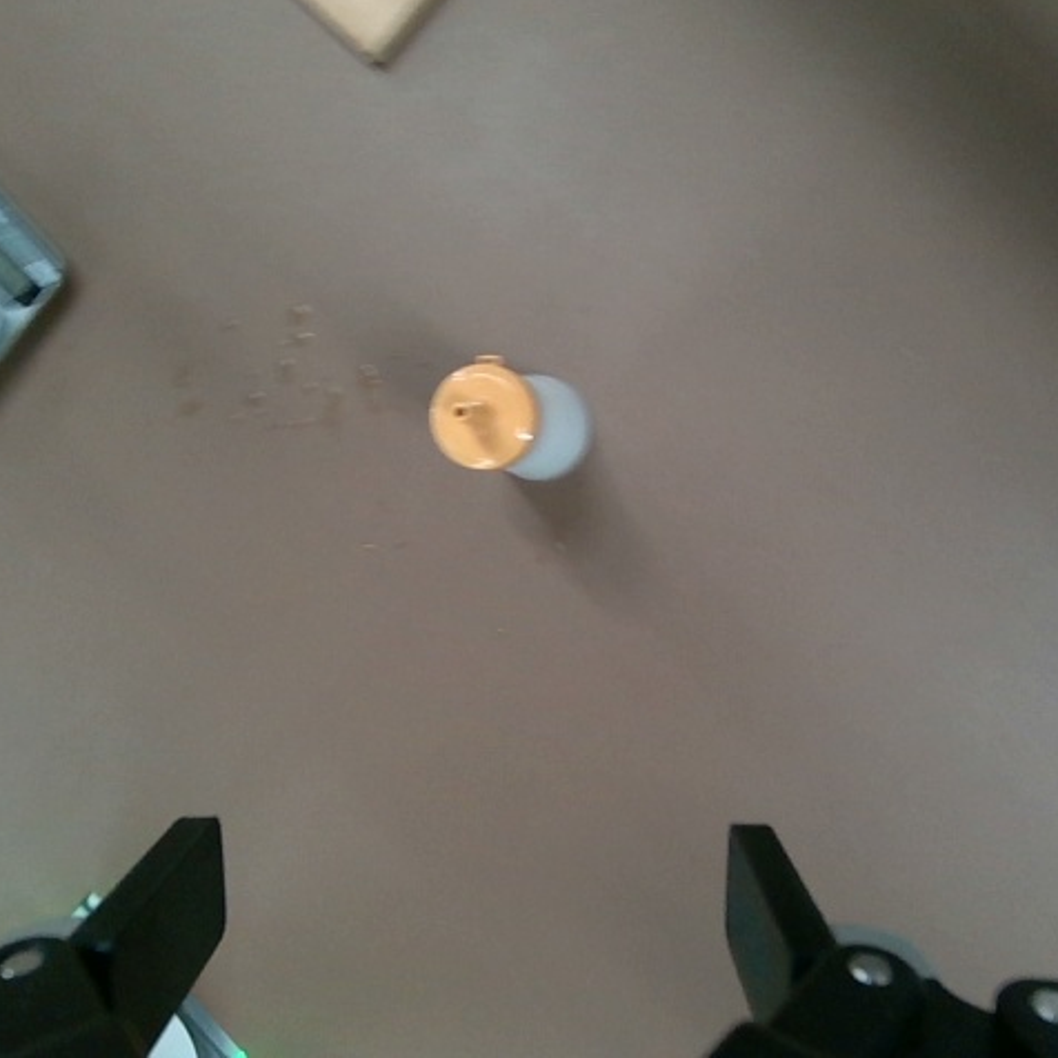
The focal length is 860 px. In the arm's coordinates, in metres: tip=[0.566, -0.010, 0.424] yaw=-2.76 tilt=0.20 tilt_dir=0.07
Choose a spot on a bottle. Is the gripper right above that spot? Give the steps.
Bottle: pixel (507, 423)
Spot straight below the gripper: (640, 582)
Error right in the image ~ -0.056 m
Error up in the image ~ 0.099 m
Image right, in the arm's axes = (cos(yaw), sin(yaw)) = (cos(-2.76), sin(-2.76)) = (-0.928, -0.372)
Image up, in the arm's axes = (-sin(yaw), cos(yaw)) = (0.372, -0.928)
Move = error right * image right + error up * image up = -0.056 * (-0.928, -0.372) + 0.099 * (0.372, -0.928) = (0.089, -0.071) m
Target = tip + move = (0.566, -0.010) + (0.089, -0.071) = (0.655, -0.081) m
Distance to move = sqrt(0.089**2 + (-0.071)**2) = 0.114 m
Lined up (within 0.02 m)? 0.114 >= 0.02, so no
